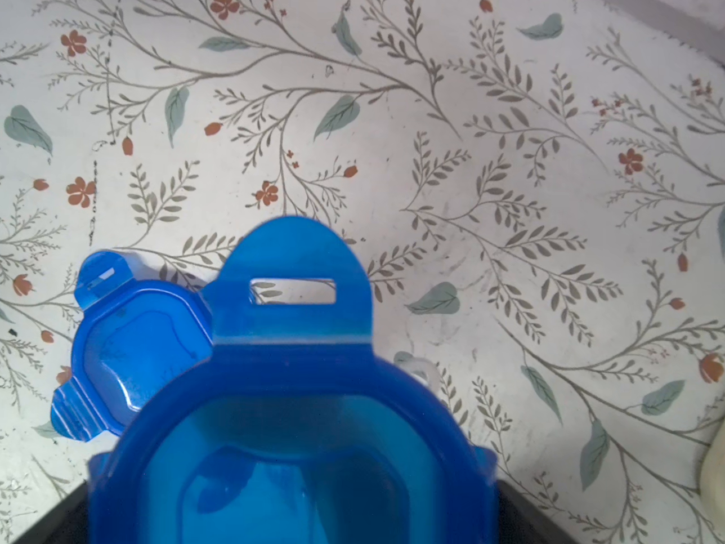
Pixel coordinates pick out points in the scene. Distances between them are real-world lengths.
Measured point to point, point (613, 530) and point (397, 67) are 0.293 m apart.
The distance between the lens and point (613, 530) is 0.255 m.
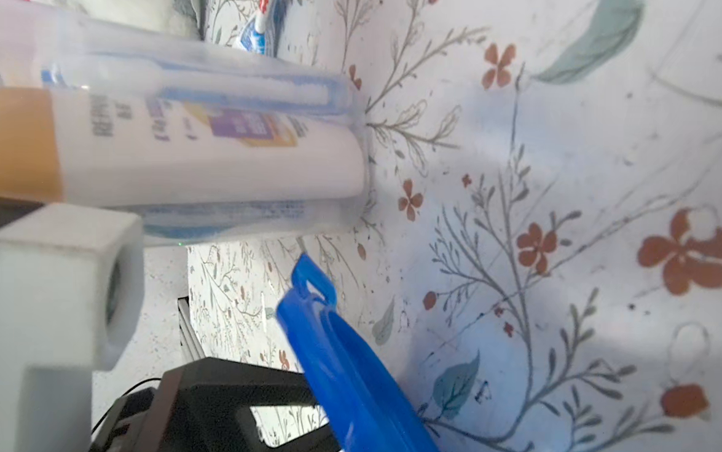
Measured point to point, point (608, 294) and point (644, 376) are 0.019 m apart.
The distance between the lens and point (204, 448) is 0.156 m.
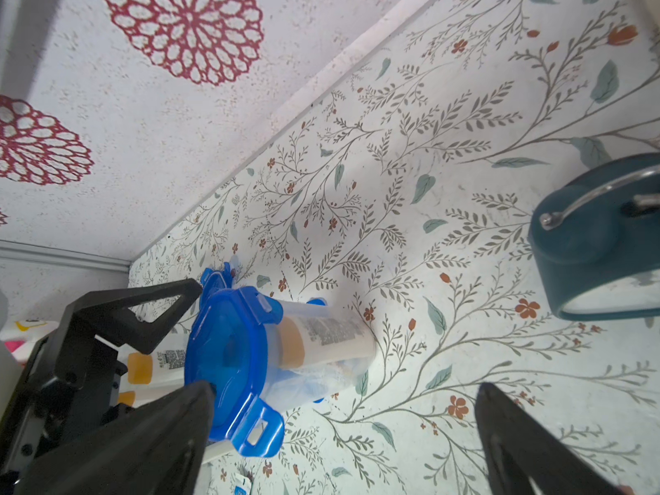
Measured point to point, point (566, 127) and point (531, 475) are 0.239 m apart.
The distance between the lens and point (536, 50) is 0.229 m.
